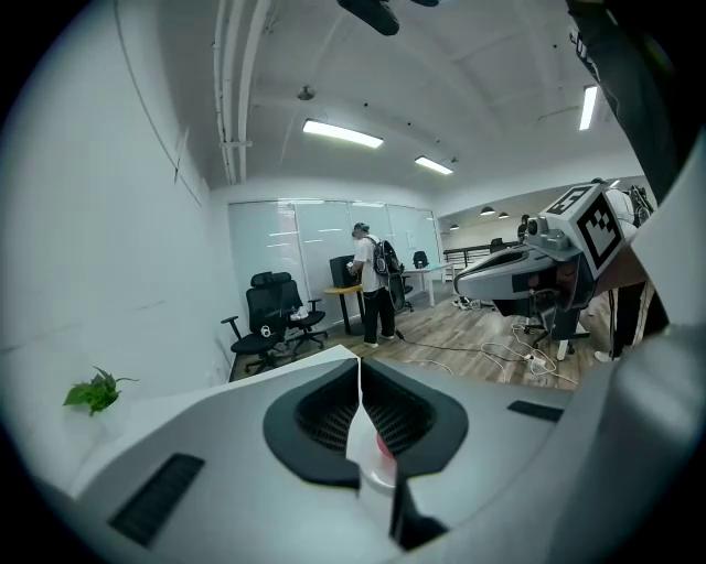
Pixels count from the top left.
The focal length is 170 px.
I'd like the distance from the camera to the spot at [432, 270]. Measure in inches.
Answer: roughly 118.6 in
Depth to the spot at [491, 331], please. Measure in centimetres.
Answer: roughly 169.8 cm
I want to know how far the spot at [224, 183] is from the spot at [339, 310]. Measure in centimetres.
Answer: roughly 293.8 cm
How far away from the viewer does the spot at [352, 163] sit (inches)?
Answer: roughly 125.4 in
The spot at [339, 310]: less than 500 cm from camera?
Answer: yes
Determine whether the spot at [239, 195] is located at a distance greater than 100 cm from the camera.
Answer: yes
